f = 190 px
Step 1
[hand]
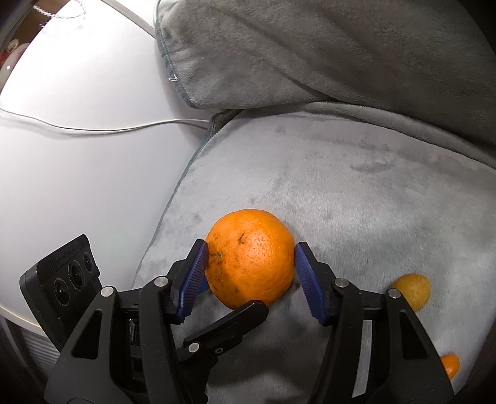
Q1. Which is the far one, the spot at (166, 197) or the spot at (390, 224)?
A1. the spot at (166, 197)

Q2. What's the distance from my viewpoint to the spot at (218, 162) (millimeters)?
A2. about 256mm

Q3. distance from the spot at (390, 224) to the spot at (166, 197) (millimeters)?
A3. about 306mm

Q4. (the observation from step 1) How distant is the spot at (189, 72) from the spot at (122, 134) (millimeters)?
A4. about 130mm

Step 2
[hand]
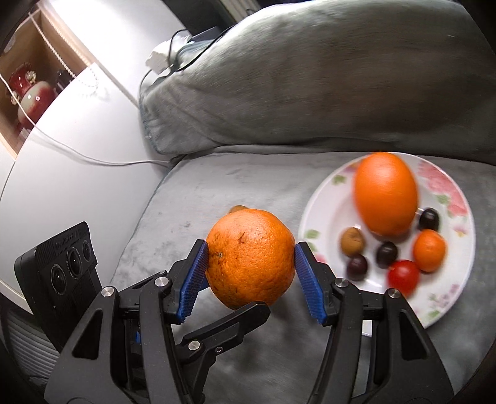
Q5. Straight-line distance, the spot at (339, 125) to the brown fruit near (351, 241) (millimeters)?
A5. about 138mm

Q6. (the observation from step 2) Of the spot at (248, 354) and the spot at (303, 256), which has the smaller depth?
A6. the spot at (303, 256)

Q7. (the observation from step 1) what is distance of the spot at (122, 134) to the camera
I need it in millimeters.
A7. about 223mm

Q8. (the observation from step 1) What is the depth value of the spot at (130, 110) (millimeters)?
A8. about 219mm

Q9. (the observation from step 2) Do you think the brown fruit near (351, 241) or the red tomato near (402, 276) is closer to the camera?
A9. the red tomato

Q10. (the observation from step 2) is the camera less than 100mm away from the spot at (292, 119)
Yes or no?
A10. no

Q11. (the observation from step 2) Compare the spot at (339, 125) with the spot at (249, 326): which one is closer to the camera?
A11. the spot at (249, 326)

